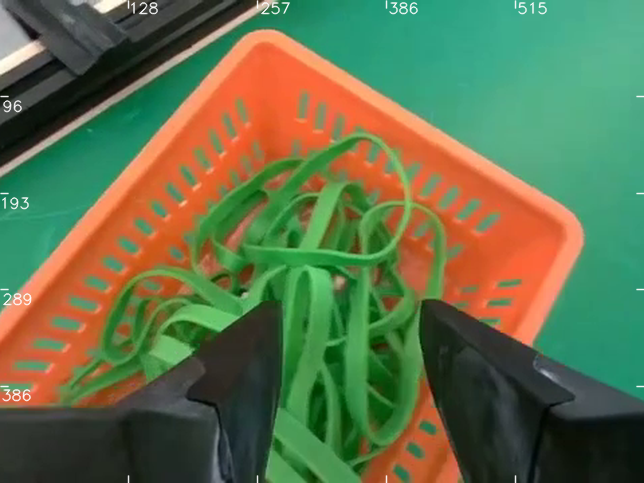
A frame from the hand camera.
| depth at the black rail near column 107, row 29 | 17.6 centimeters |
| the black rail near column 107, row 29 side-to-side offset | Left by 9.4 centimeters |
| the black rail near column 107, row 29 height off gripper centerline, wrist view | Up by 7.9 centimeters |
